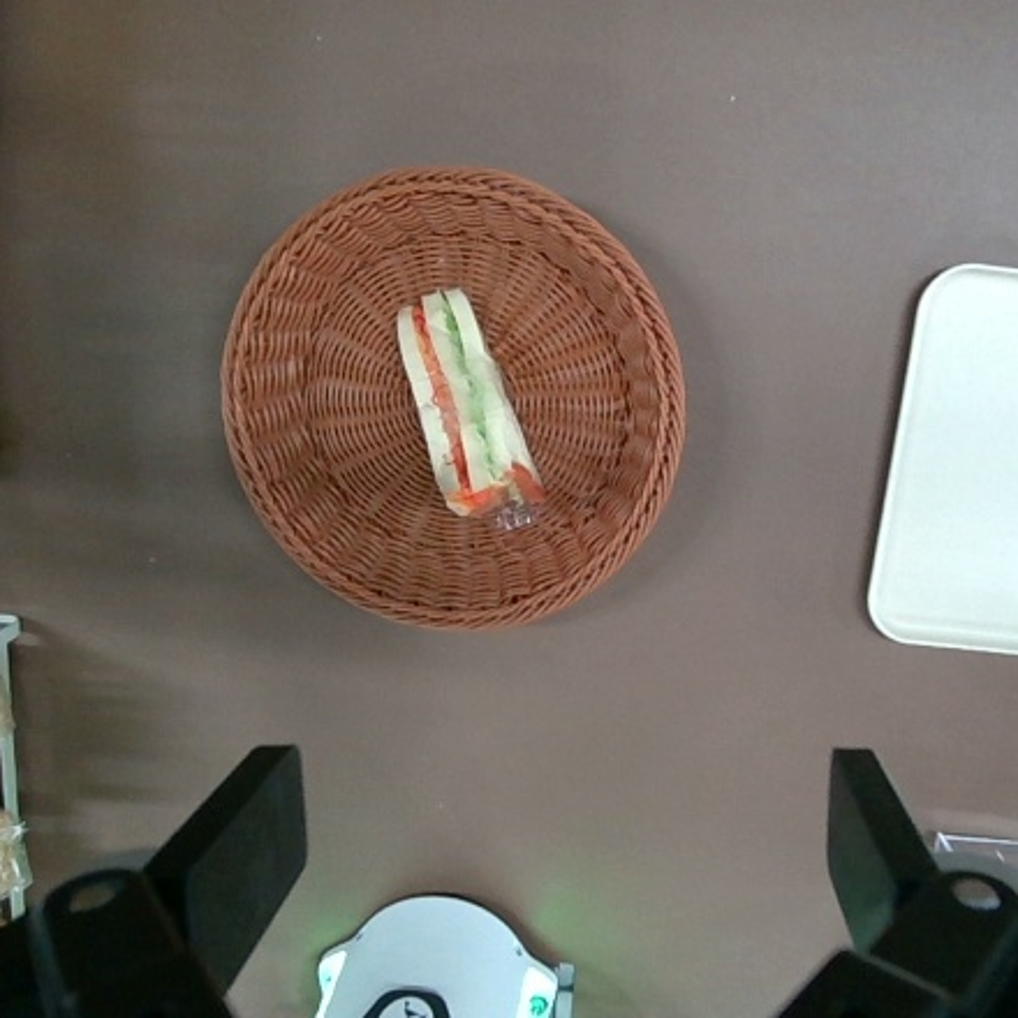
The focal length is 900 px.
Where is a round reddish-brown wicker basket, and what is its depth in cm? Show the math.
Location: (327, 450)
Edge pixels: (225, 399), (683, 399)
Size in the image = 683 - 225 = 458 px
Physical size ≈ 29.0 cm
Depth = focal length × physical size / size in the image = 900 × 29.0 / 458 = 57.0 cm
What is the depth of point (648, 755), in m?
0.668
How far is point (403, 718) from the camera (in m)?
0.666
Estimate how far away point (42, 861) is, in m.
0.699
